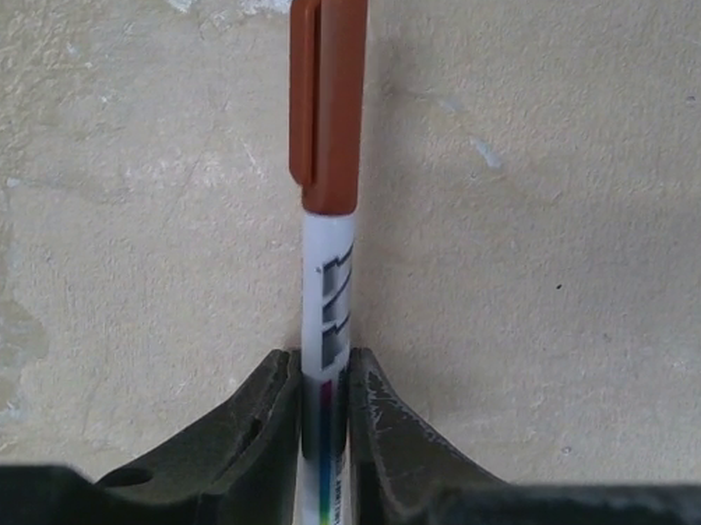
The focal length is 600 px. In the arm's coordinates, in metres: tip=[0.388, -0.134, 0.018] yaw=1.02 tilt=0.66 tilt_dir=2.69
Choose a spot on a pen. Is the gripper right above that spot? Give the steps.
Pen: at (328, 10)
Going straight down, the gripper lands at: (326, 358)
Offset right in the picture ≈ 0.004 m
Offset up in the picture ≈ 0.073 m
Picture right, in the arm's axes = (cos(yaw), sin(yaw)) = (cos(1.02), sin(1.02)) = (0.523, 0.852)
Picture up, in the arm's axes = (-sin(yaw), cos(yaw)) = (-0.852, 0.523)
Move = offset right × picture right + offset up × picture up = 0.004 × (0.523, 0.852) + 0.073 × (-0.852, 0.523) = (-0.060, 0.042) m
Goal = tip + move = (0.388, -0.134) + (-0.060, 0.042) = (0.328, -0.092) m
Distance to move = √((-0.060)² + 0.042²) = 0.073 m
Lined up (within 0.02 m)? 0.073 ≥ 0.02, so no
